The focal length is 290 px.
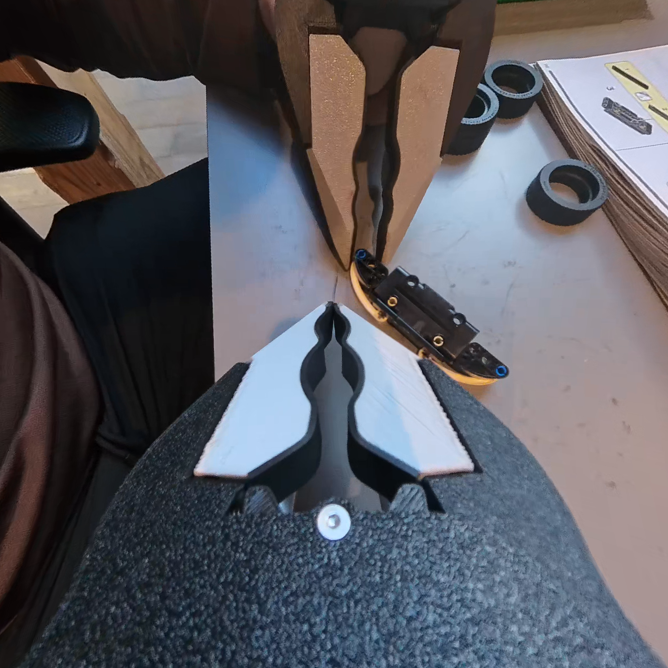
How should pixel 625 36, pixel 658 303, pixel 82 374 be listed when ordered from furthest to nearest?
1. pixel 625 36
2. pixel 82 374
3. pixel 658 303

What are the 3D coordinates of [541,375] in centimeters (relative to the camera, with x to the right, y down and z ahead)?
(11.5, 2.3, 15.9)

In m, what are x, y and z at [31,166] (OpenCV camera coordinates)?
(-0.258, -0.143, 0.253)

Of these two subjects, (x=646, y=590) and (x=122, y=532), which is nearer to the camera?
(x=122, y=532)

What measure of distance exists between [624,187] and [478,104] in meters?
0.11

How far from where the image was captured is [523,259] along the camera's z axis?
0.595 ft

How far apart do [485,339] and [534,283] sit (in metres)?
0.05

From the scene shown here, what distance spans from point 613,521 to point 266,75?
33.8cm

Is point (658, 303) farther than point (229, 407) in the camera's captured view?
Yes

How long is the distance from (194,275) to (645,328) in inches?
12.87

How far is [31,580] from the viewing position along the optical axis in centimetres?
18.3

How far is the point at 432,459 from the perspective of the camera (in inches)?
2.61

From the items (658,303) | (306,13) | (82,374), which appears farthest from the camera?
(82,374)

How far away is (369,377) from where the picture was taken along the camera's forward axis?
90 mm

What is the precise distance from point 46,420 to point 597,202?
0.37 metres

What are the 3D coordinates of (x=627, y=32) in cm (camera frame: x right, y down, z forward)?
(25.3, -25.9, 24.9)

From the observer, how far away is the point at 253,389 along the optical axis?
86 mm

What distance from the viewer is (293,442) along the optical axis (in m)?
0.07

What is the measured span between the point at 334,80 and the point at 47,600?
0.34 meters

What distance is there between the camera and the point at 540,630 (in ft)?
0.13

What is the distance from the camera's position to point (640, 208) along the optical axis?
172 millimetres

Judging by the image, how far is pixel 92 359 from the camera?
0.24 m

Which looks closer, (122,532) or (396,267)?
(122,532)
